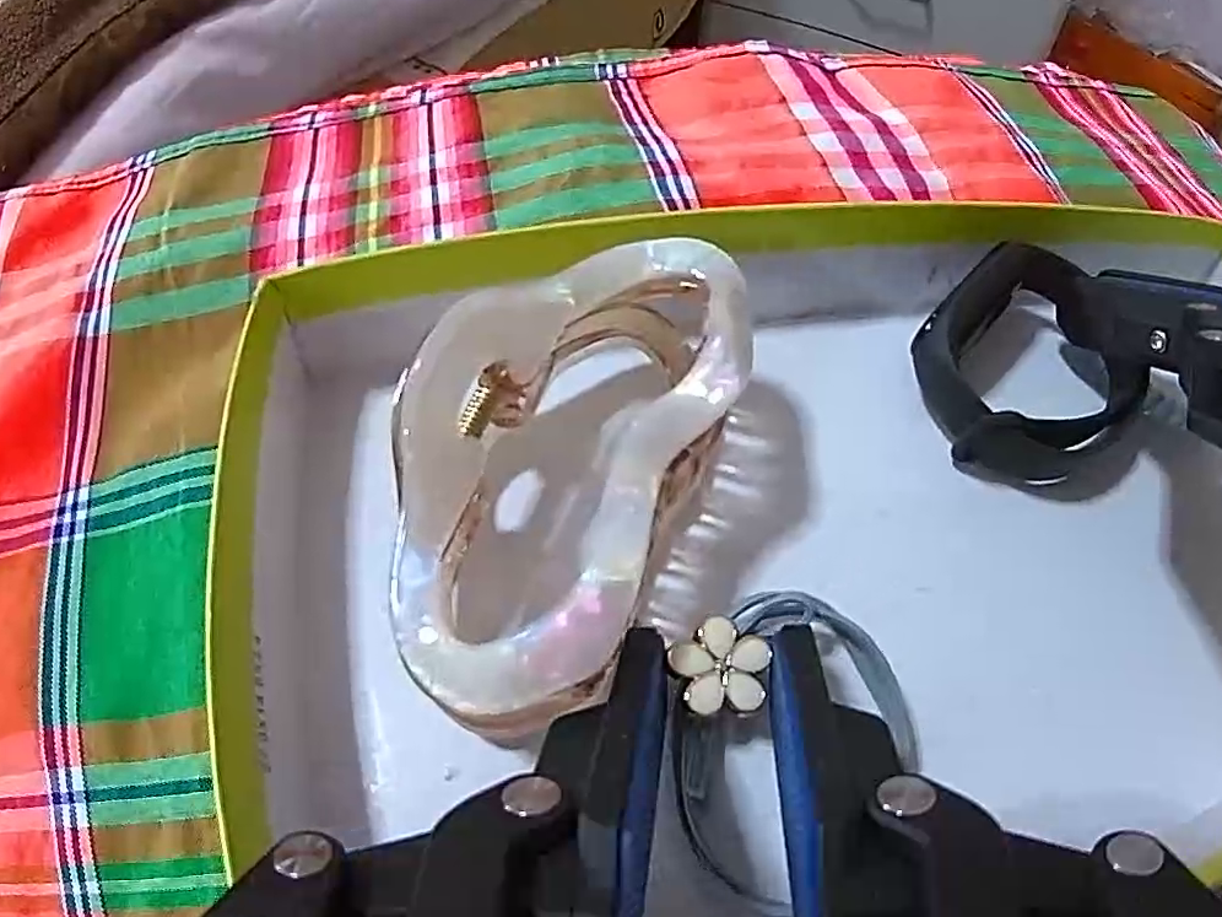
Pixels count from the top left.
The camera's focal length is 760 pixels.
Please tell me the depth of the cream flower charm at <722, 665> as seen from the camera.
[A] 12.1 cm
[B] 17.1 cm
A
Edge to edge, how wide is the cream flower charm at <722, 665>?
1.5 cm
